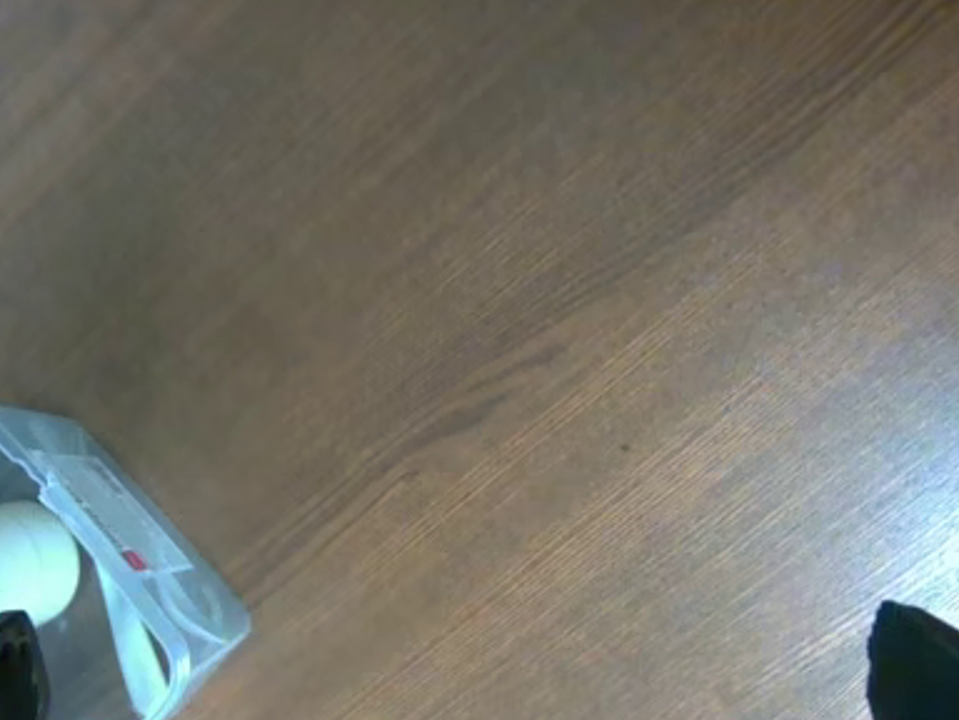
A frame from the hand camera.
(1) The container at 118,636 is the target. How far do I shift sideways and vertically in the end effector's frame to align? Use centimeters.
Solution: left: 17.2, down: 24.4
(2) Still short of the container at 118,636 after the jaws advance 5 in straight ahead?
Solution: Yes.
